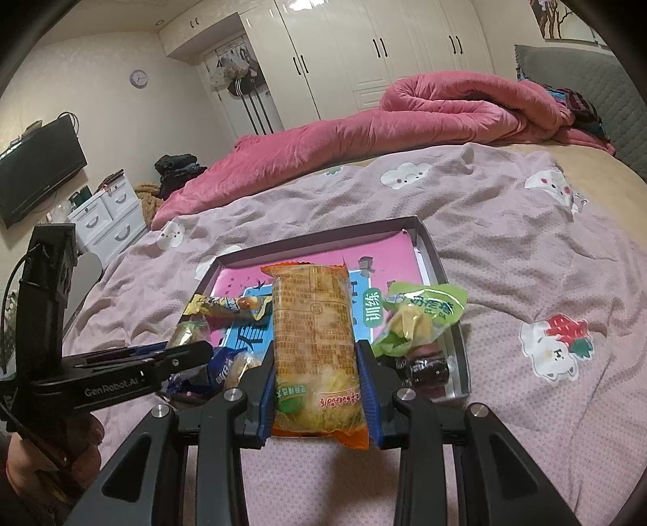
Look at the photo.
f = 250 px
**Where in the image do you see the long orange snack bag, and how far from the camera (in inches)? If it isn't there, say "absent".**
(313, 336), 4.1in

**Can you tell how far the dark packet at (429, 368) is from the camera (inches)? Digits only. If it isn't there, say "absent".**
6.0

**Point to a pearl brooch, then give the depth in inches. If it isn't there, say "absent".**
absent

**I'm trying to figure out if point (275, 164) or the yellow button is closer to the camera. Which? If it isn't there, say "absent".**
absent

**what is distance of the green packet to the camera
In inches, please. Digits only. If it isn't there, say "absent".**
6.4

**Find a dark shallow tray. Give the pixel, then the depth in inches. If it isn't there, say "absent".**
(430, 253), 9.6in

